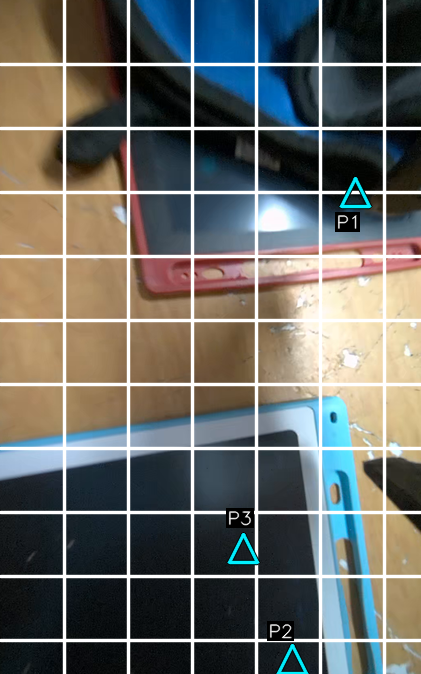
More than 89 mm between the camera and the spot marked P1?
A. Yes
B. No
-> A
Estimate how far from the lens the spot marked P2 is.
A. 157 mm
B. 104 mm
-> B
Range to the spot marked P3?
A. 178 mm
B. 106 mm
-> B
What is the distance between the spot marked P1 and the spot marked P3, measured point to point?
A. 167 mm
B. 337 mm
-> A
